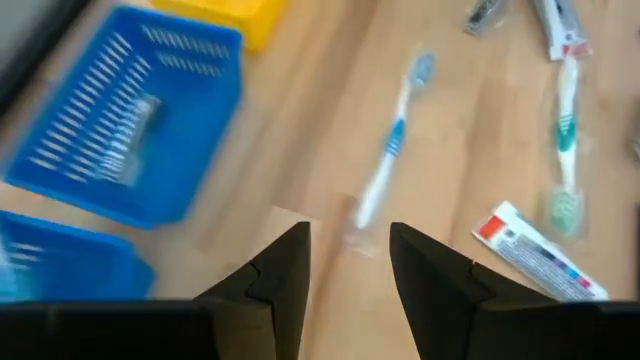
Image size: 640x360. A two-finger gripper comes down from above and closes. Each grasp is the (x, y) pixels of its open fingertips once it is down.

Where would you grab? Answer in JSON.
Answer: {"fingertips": [[368, 154], [407, 167]]}

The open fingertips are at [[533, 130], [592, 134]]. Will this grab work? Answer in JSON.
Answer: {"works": true}

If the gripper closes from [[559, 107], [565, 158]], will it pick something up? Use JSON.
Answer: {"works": false, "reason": "slips"}

